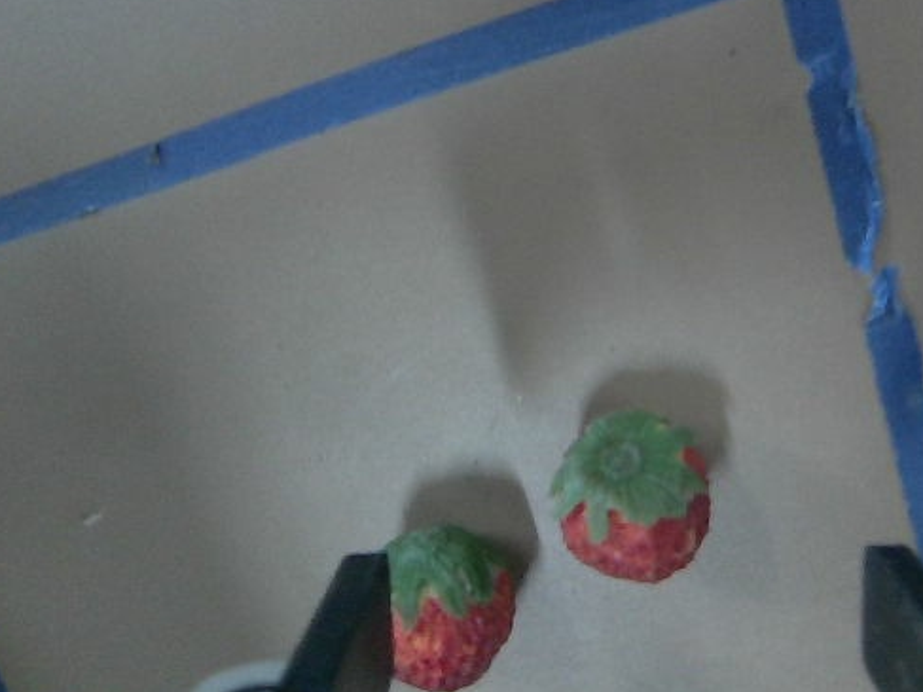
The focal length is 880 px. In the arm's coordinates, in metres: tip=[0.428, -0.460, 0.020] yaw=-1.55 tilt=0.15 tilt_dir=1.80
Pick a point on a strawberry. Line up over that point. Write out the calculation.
Strawberry: pixel (632, 488)
Going straight down, the gripper lands at: (626, 563)
Offset right in the image: about 0.000 m
Offset up in the image: about 0.013 m
Image right, in the arm's axes = (cos(yaw), sin(yaw)) = (cos(-1.55), sin(-1.55)) = (0.021, -1.000)
Image up, in the arm's axes = (-sin(yaw), cos(yaw)) = (1.000, 0.021)
Move = offset right * image right + offset up * image up = 0.000 * (0.021, -1.000) + 0.013 * (1.000, 0.021) = (0.013, 0.000) m
New position = tip + move = (0.428, -0.460) + (0.013, 0.000) = (0.441, -0.460) m
Length of the move = sqrt(0.013^2 + 0.000^2) = 0.013 m
Lined up before the move (within 0.02 m)? 0.013 < 0.02, so yes
